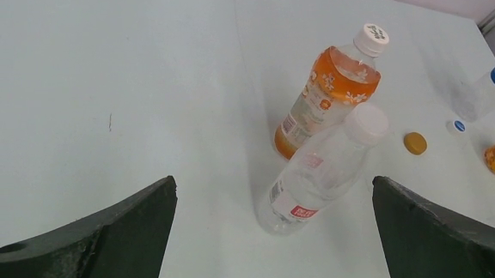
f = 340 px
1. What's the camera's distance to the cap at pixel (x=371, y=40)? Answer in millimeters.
roughly 312 mm
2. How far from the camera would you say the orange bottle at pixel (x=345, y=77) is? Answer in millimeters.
roughly 339 mm
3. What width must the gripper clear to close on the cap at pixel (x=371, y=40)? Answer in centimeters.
roughly 2.7 cm
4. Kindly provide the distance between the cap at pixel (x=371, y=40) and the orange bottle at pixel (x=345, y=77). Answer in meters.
roughly 0.044 m
